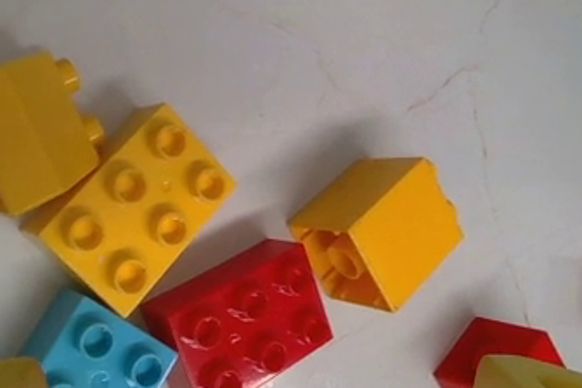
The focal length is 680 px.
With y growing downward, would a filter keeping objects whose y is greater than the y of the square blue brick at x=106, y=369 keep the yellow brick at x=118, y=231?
no
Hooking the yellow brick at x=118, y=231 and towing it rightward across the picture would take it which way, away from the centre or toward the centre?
toward the centre
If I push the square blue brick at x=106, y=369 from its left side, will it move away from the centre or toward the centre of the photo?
toward the centre
